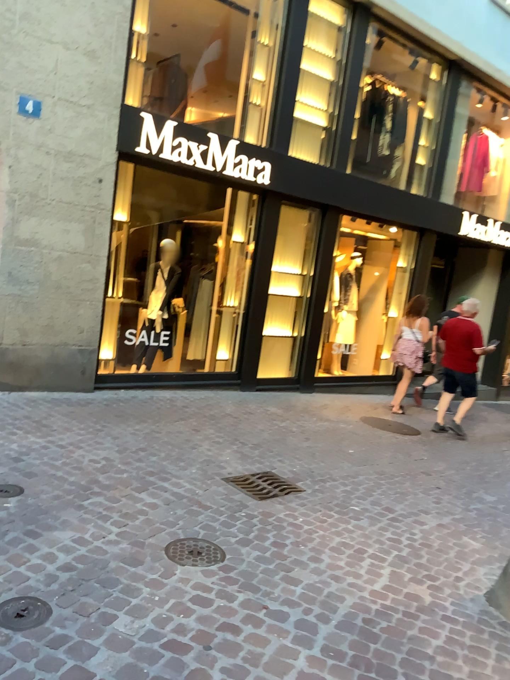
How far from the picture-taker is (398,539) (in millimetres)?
3309

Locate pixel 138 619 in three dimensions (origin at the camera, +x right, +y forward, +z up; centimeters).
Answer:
(-44, 213, -108)

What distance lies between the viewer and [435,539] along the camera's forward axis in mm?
3387

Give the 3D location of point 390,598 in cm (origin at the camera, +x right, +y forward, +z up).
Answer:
(62, 257, -121)

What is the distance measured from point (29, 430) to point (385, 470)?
2789 mm

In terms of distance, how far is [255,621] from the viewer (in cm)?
221

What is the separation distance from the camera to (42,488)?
10.4 feet

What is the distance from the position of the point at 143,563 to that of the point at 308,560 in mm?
833

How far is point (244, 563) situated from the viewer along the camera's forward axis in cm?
272

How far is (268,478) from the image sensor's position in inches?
161

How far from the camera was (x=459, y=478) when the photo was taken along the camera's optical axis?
15.5ft

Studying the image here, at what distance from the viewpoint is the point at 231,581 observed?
252 cm

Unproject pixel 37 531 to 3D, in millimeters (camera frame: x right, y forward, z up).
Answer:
(-1032, 2689, -946)

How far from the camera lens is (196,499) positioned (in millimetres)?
3441

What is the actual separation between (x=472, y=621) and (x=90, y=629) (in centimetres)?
162
